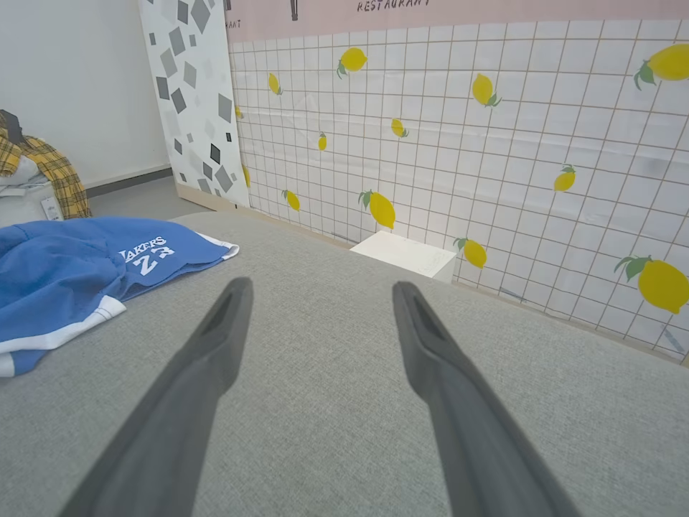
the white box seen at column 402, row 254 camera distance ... 87 centimetres
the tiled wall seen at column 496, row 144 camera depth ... 73 centimetres
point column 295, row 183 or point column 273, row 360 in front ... point column 273, row 360
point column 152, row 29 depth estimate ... 123 centimetres
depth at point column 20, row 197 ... 106 centimetres
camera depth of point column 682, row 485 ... 20 centimetres
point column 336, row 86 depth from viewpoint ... 89 centimetres
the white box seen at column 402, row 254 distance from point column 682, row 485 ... 69 centimetres
